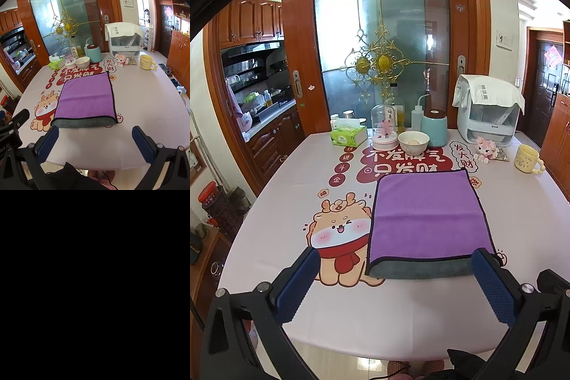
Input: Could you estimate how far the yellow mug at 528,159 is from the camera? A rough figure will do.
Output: 48cm
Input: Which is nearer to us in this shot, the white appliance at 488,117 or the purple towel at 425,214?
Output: The purple towel
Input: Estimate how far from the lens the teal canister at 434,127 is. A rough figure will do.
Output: 62cm
